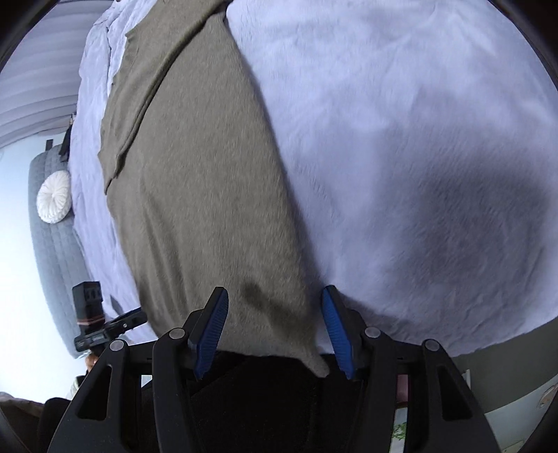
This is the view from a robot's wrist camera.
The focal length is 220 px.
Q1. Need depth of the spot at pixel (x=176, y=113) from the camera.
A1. 6.6 inches

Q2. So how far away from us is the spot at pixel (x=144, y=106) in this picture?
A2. 7.8 inches

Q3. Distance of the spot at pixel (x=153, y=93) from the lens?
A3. 7.3 inches

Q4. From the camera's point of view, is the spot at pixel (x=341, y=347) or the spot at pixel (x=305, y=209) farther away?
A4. the spot at pixel (x=305, y=209)

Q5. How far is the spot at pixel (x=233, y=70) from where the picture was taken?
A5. 4.7 inches

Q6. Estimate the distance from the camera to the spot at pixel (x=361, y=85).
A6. 3.3 inches

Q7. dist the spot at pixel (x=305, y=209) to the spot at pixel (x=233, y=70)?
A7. 4.5 inches

